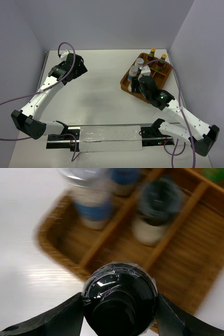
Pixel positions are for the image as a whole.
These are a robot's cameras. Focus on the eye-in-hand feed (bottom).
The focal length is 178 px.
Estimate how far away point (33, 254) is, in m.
0.35
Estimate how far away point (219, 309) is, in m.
0.34
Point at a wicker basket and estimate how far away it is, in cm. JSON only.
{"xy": [194, 240], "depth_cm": 34.9}
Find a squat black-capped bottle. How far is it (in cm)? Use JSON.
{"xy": [119, 300], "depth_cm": 10.8}
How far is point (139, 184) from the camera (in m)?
0.34
